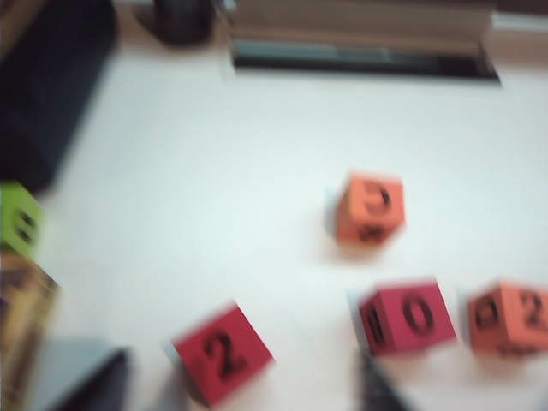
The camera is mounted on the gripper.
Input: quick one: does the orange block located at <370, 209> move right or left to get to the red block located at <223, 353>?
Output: Left
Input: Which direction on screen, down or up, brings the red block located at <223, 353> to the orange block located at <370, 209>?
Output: Up
